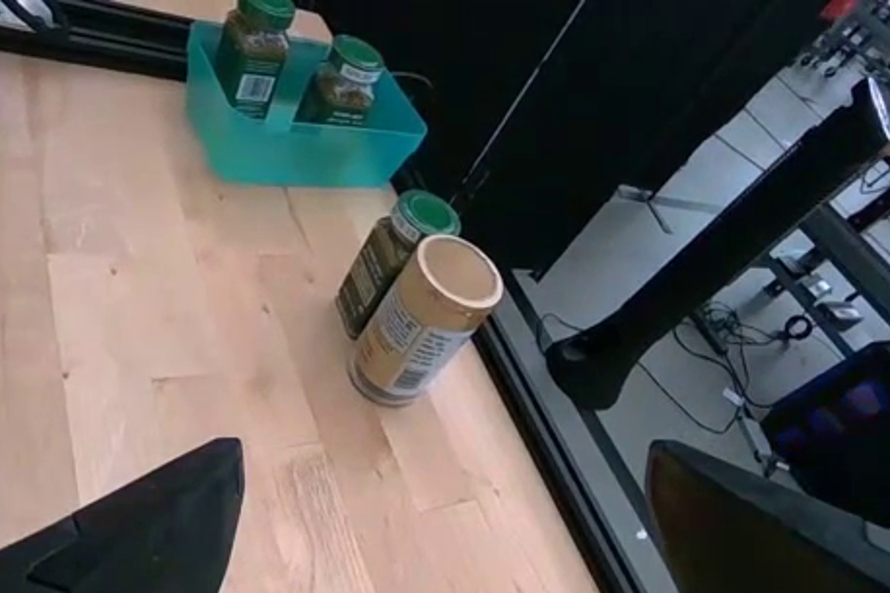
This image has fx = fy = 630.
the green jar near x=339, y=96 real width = 4.9cm
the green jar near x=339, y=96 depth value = 50.2cm
